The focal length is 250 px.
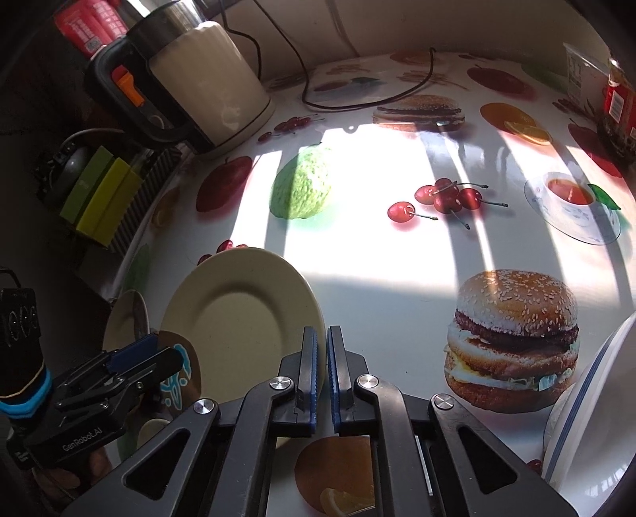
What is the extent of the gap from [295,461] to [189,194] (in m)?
0.315

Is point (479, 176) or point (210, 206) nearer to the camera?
point (479, 176)

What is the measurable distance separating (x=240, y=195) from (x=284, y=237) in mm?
83

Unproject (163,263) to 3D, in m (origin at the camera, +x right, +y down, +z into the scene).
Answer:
(-0.180, -0.009, 0.246)

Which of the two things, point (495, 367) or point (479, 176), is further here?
point (479, 176)

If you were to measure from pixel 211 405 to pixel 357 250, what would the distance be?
124 millimetres

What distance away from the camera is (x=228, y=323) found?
166mm

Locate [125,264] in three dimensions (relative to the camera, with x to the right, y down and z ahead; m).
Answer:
(-0.320, -0.010, 0.316)

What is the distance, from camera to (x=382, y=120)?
0.660 feet

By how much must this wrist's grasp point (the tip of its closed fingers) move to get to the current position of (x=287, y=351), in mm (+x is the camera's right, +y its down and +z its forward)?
(-19, 12, 11)

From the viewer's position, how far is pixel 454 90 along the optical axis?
18.8cm

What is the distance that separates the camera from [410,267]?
0.460ft

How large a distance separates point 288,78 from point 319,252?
37.7 centimetres

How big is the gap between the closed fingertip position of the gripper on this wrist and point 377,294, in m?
0.043

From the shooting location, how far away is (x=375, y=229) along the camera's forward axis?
0.521 ft

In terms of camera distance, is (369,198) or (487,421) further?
(369,198)

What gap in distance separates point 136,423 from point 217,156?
13.90 inches

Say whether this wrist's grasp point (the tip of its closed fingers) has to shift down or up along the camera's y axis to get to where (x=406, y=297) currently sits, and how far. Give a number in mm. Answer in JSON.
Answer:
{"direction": "up", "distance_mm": 21}

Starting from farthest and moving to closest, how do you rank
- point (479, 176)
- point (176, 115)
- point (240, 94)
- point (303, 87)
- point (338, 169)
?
point (303, 87) > point (240, 94) > point (176, 115) > point (338, 169) > point (479, 176)

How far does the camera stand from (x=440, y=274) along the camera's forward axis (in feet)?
0.431

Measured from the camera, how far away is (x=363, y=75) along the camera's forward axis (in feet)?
0.846

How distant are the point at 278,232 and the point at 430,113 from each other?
0.186 metres

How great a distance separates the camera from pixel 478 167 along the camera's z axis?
0.145m

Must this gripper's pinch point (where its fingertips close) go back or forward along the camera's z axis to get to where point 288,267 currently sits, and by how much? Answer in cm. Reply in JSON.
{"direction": "forward", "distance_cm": 2.1}

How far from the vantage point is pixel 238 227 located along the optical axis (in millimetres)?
212

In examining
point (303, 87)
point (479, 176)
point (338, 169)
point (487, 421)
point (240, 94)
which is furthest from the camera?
point (303, 87)

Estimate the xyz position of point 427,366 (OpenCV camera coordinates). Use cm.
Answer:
(5.9, 5.1, 11.5)
